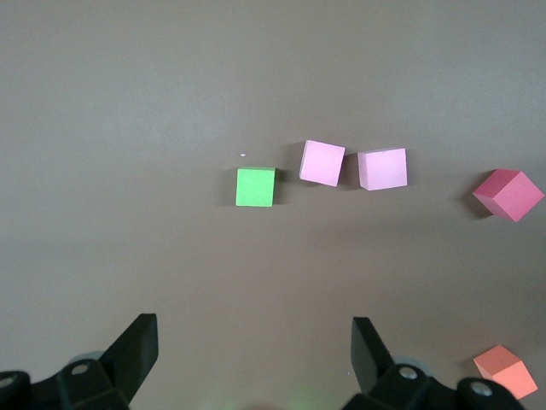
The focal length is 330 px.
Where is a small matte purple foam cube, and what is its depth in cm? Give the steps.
Location: (381, 166)
Edge pixels: (359, 171), (406, 167)
Apparent span = √((406 − 359)² + (171 − 167)²) = 47 px
True span ≈ 7.3 cm
Depth = focal length × true span ÷ apparent span = 330 × 7.3 ÷ 47 = 51.3 cm
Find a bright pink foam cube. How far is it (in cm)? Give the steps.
Location: (508, 194)
Edge pixels: (490, 176), (527, 211)
Apparent span = √((527 − 490)² + (211 − 176)²) = 51 px
True span ≈ 8.1 cm
Depth = focal length × true span ÷ apparent span = 330 × 8.1 ÷ 51 = 52.4 cm
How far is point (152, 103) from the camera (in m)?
0.572
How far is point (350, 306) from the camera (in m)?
0.637
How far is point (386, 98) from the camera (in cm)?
56.4
